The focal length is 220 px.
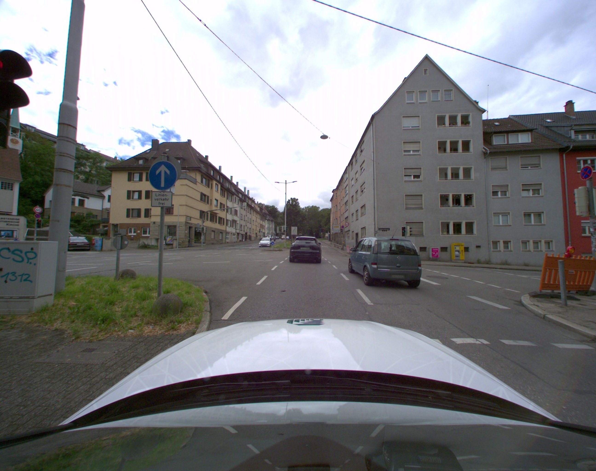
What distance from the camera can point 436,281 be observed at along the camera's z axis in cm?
824

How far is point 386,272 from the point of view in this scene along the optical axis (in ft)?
21.1

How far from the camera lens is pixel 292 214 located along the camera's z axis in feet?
156

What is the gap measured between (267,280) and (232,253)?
1496cm

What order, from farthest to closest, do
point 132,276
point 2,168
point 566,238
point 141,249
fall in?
point 2,168 → point 141,249 → point 566,238 → point 132,276

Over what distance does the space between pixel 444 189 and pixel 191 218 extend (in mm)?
33719

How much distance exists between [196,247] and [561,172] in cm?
4342

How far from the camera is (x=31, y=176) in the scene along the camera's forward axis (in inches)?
1833

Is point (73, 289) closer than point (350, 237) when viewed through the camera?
Yes

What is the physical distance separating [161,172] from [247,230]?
55.8 m

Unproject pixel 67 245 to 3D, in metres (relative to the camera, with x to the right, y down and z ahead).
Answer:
(-24.23, 1.15, 23.00)

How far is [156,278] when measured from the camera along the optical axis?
6599mm

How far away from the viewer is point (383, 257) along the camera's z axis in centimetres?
653

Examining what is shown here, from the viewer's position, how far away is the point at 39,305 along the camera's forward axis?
408cm

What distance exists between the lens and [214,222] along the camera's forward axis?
141 feet

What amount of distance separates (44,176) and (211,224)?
4071 cm

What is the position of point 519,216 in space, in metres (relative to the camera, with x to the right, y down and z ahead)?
(20.69, -1.62, 21.26)

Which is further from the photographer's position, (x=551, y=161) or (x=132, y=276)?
(x=551, y=161)

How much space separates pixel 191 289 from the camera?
550cm

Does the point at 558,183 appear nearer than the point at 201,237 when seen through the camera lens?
Yes

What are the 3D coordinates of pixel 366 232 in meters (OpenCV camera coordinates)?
(7.54, -0.14, 26.05)

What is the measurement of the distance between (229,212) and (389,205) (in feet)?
130

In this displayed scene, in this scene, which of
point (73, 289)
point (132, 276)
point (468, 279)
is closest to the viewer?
point (73, 289)
